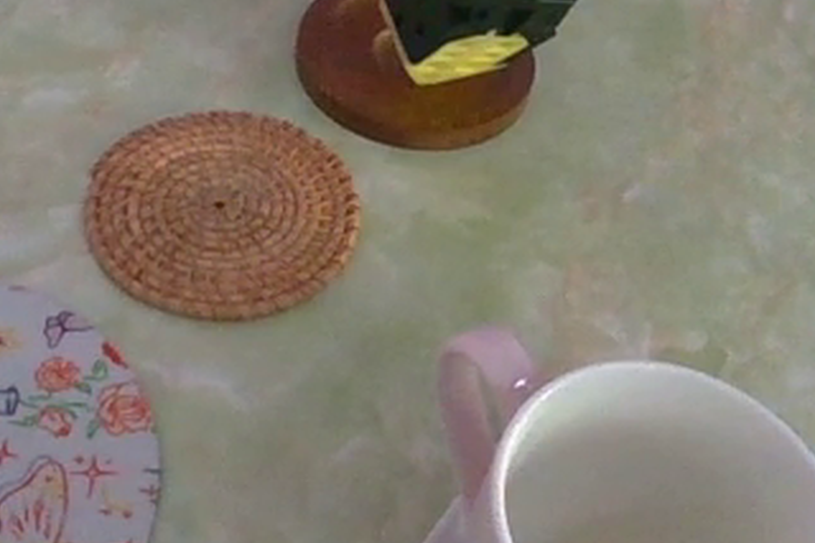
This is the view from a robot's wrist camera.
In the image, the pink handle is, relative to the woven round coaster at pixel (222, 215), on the right.
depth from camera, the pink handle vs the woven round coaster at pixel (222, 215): closer
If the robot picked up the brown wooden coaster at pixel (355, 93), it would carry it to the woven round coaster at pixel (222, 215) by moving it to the left in the frame.
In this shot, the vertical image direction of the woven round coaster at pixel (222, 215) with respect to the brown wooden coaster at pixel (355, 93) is down.
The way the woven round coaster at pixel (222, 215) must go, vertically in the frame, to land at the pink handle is down.
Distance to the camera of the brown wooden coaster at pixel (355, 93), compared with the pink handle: farther.
